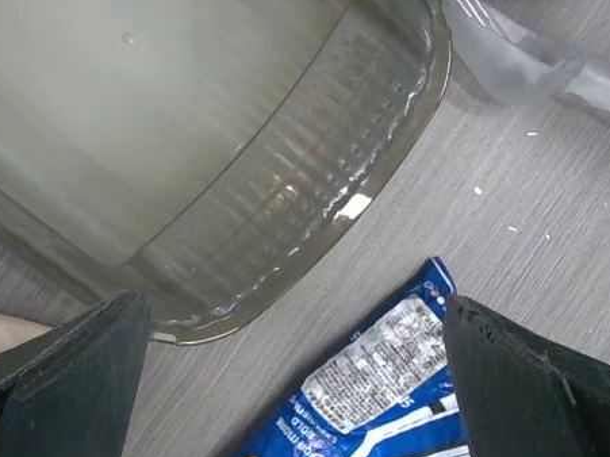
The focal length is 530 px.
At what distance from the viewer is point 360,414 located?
1.095ft

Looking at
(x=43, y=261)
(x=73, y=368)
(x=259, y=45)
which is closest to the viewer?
(x=73, y=368)

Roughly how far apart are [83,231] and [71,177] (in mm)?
37

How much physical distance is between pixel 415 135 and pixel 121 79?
0.195 meters

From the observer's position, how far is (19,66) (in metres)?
0.342

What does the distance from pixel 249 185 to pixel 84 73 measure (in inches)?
5.86

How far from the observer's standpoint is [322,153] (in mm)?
289

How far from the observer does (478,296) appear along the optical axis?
1.243ft

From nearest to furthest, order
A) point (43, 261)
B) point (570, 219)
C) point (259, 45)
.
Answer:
point (43, 261), point (259, 45), point (570, 219)

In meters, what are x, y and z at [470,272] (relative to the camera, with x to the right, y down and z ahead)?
(0.118, 0.031, 0.378)

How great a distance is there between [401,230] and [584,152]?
14.6cm

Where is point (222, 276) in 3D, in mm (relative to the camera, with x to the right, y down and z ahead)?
(-45, 26, 288)

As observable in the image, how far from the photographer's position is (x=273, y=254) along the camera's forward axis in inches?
11.42

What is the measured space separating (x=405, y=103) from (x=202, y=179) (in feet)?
0.476

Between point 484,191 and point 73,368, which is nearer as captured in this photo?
point 73,368

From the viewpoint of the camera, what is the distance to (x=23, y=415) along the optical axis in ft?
0.265

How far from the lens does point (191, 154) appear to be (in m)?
0.355

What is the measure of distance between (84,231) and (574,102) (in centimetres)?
35.0

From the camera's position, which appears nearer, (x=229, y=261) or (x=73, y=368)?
(x=73, y=368)

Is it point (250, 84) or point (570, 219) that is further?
point (570, 219)

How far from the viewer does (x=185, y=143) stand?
0.354 metres

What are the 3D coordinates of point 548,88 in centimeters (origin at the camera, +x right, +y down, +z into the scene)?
(17.3, -9.9, 37.6)

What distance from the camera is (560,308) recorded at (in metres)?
0.385
